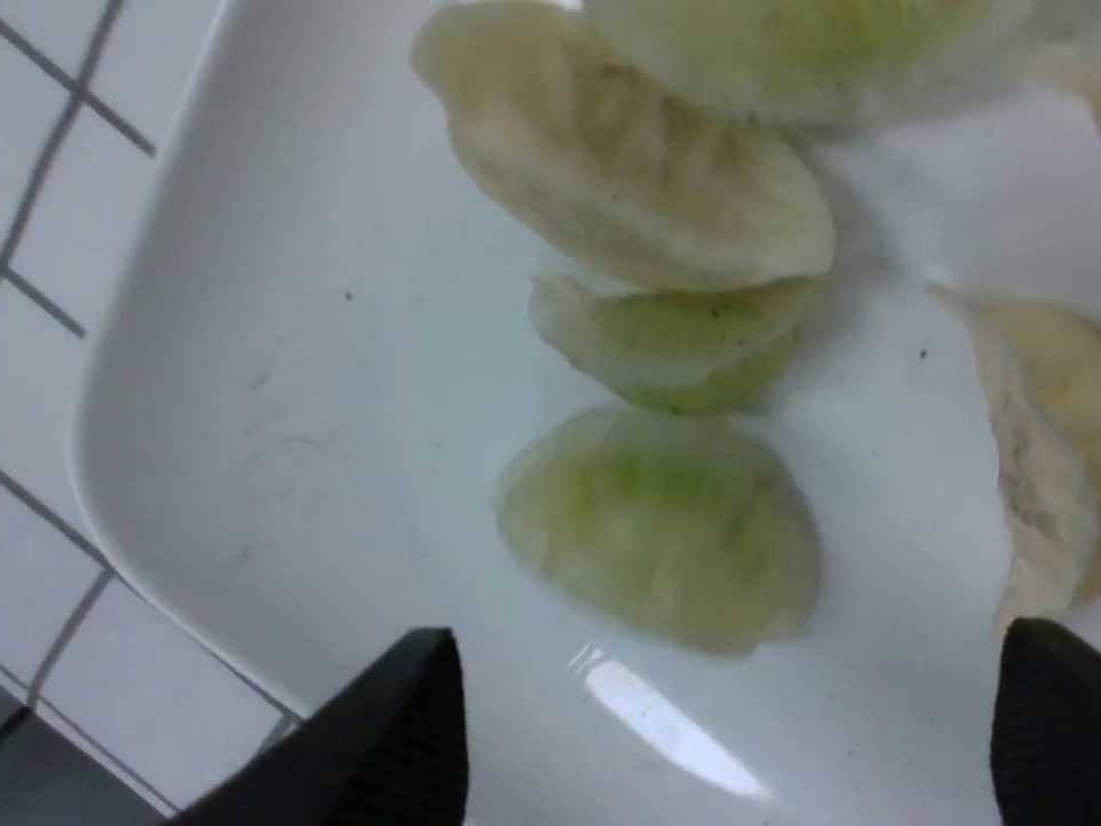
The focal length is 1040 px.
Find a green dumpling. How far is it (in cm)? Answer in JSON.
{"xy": [657, 522], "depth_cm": 17.4}
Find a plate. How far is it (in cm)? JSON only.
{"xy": [267, 380], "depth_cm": 19.6}
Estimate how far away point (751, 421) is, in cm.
18.0
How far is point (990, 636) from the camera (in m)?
0.18
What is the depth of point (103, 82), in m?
0.19
